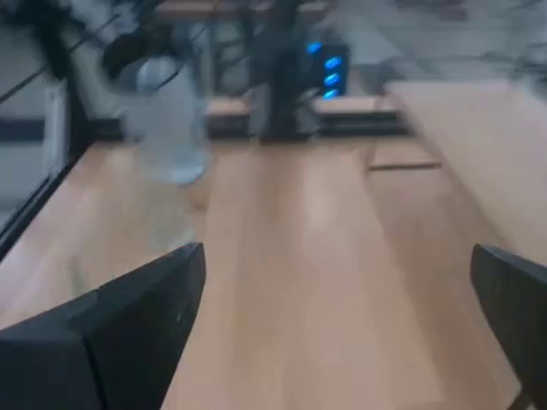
the spot at pixel (37,187) camera distance (centimeters): 57
the spot at pixel (46,243) depth from viewpoint (centimeters): 48
the spot at pixel (483,46) behind the spot at pixel (277,91) (depth) (centimeters): 302
